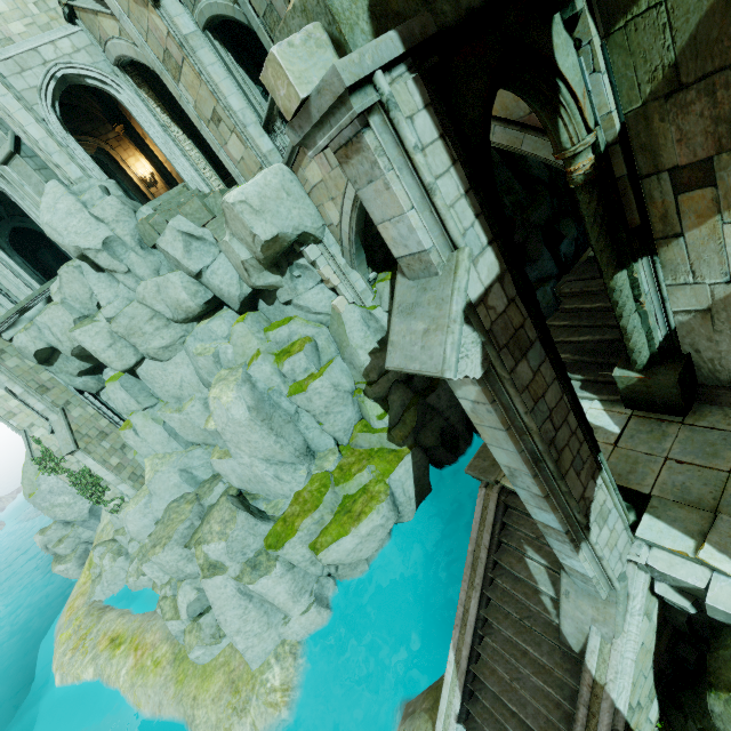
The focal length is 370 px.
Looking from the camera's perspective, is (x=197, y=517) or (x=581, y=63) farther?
(x=197, y=517)

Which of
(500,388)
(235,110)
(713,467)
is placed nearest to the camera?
(500,388)

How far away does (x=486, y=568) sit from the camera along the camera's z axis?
304 inches

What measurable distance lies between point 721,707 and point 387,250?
46.1ft

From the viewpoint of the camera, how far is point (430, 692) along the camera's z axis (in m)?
9.34

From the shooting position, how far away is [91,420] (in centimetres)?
1814

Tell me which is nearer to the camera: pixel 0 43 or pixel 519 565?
pixel 519 565

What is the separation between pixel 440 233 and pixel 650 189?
415cm

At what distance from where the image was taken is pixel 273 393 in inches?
583

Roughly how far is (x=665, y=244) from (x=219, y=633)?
18.9 m

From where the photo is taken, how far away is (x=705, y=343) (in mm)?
6176

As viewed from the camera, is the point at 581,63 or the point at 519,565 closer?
the point at 581,63

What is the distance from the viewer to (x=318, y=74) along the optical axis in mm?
2748

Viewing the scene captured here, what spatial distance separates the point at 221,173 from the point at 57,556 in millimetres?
31515

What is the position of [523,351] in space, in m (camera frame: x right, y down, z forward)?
(1.67, -0.15, 3.87)

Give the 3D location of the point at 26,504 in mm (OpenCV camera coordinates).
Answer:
(-67234, 27551, 72562)

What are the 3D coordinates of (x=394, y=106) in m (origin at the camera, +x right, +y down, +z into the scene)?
(0.22, -1.92, 2.71)

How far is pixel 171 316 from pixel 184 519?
8.49 meters

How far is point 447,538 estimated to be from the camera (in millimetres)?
13883

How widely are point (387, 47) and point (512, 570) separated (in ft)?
27.4

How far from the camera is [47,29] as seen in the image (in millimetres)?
13148

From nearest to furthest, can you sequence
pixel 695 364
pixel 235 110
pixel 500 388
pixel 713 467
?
1. pixel 500 388
2. pixel 713 467
3. pixel 695 364
4. pixel 235 110

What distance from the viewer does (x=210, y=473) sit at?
1792 cm
